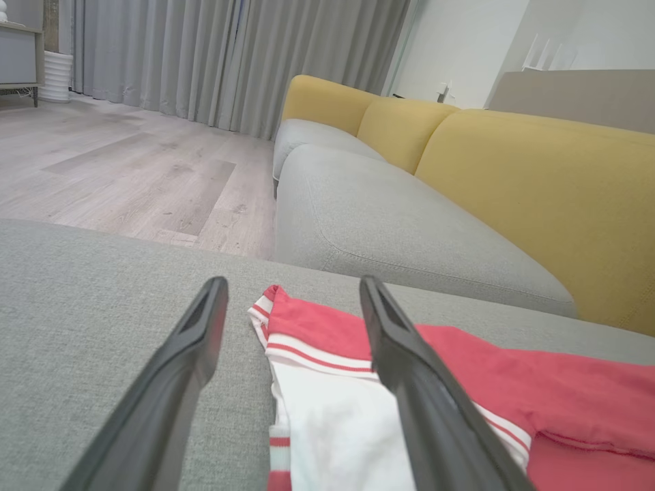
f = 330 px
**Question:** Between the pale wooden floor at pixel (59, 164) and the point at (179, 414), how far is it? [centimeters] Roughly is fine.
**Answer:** Approximately 176 cm.

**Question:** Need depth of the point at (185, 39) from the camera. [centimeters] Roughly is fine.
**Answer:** Its depth is about 301 cm.

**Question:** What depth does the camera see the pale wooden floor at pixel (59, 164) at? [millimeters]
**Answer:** Roughly 1340 mm from the viewpoint.

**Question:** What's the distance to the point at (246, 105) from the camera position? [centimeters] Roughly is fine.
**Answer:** The depth is 333 cm.

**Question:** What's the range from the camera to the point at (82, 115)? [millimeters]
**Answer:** The depth is 2235 mm.

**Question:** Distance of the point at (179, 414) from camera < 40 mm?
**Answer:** no

